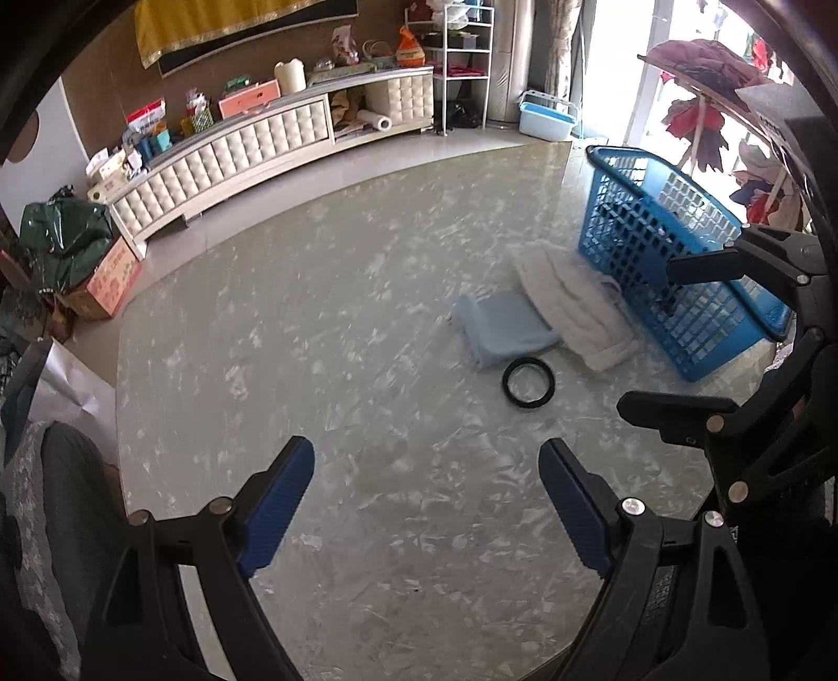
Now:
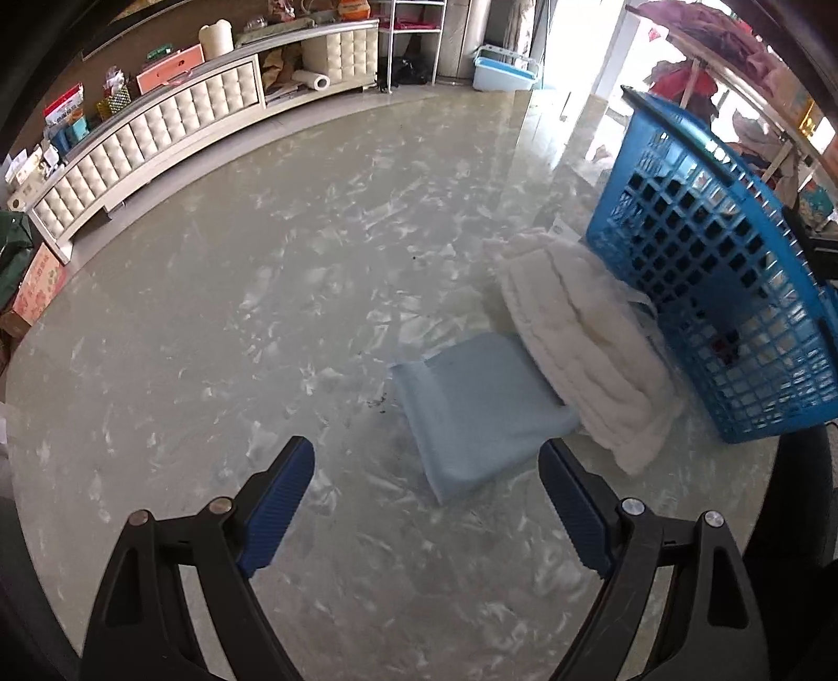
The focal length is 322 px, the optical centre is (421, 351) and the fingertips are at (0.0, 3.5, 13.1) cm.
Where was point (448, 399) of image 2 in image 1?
[486, 319]
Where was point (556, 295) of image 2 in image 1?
[548, 273]
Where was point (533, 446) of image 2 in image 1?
[532, 345]
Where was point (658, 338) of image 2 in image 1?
[623, 304]
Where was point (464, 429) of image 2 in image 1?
[494, 333]
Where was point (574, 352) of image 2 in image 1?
[558, 301]
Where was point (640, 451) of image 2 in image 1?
[602, 360]
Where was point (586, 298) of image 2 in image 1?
[566, 275]
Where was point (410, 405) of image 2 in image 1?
[468, 318]
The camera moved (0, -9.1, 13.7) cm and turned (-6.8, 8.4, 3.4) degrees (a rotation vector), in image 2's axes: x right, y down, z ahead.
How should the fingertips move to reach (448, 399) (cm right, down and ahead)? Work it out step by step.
In image 1: (486, 319)
Lens distortion: small
Without the rotation = (486, 319) rotated by (6.8, -8.4, -3.4) degrees = (436, 278)
Disparity in y = 278 - 399 = -121 px
Pixels from centre = 278 - 351 = -73 px
Depth = (focal length · move down - pixels from centre · move ahead) / disparity = (322 · (-9.1) - (-73) · 13.7) / (-121) = (-2930.2 - (-1000.1)) / (-121) = -1930.1 / (-121) = 16.0 cm
Right of the camera = (x - centre x) · depth / focal length = (448 - 421) · 16.0 / 322 = 1.3 cm
Down from the camera = (y - centre y) · depth / focal length = (399 - 351) · 16.0 / 322 = 2.4 cm
From the fingertips = (right, down, depth) - fingertips = (1.3, 2.4, 16.0) - (0.0, 3.5, 13.1) = (1.3, -1.1, 2.9) cm
Would closing now pinch that exact spot? no
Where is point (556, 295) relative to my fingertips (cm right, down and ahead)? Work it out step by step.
In image 1: (548, 273)
Lens distortion: too large to triangulate
Estimated depth ≈ 17.8 cm
Right of the camera ≈ 8.0 cm
Down from the camera ≈ -3.3 cm
From the fingertips = (right, down, depth) - fingertips = (8.0, -3.3, 17.8) - (0.0, 3.5, 13.1) = (8.0, -6.8, 4.7) cm
Would closing now pinch that exact spot? no
